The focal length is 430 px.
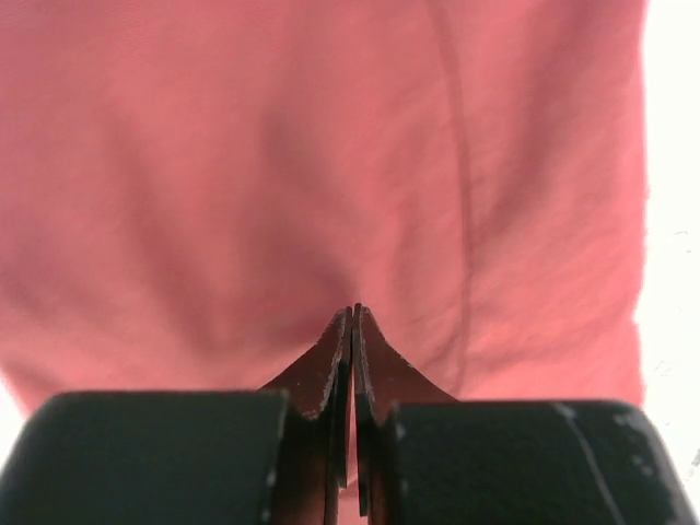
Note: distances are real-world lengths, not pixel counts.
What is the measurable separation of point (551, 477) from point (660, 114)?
0.633ft

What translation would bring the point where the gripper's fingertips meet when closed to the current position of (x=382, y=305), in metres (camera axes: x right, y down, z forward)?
(0.011, -0.003, 0.010)

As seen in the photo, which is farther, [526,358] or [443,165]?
[526,358]

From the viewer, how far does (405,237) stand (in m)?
0.155

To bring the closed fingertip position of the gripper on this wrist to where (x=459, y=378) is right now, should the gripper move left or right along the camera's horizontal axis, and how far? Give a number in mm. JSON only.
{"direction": "right", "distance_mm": 46}

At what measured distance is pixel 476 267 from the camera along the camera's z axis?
167mm

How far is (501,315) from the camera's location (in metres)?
0.178

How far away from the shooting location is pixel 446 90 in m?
0.144

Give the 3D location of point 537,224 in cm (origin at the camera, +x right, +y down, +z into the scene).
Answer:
(7.1, -1.5, 16.7)

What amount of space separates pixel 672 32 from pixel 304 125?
0.482 feet

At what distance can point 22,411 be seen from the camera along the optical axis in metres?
0.141

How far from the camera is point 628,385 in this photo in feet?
0.698

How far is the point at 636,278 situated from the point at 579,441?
19.0cm

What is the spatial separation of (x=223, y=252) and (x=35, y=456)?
11.2 cm

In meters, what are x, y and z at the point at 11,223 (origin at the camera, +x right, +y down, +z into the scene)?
(-0.101, -0.012, 0.124)

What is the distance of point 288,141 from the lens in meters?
0.133

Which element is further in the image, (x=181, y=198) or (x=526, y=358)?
(x=526, y=358)

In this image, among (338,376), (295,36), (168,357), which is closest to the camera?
(338,376)

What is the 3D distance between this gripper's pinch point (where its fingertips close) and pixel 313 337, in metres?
0.016

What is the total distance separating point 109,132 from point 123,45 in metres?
0.024

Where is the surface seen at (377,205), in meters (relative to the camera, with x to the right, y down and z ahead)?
(0.007, -0.020, 0.147)

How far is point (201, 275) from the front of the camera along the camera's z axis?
141 mm

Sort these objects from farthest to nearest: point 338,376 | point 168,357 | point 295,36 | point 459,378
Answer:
point 459,378
point 168,357
point 295,36
point 338,376

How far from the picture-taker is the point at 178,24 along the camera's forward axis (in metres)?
0.116

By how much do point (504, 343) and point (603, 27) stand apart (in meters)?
0.125

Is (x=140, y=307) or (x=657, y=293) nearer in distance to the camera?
(x=140, y=307)

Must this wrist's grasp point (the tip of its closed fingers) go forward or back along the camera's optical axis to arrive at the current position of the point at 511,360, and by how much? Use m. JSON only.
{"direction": "forward", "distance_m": 0.039}
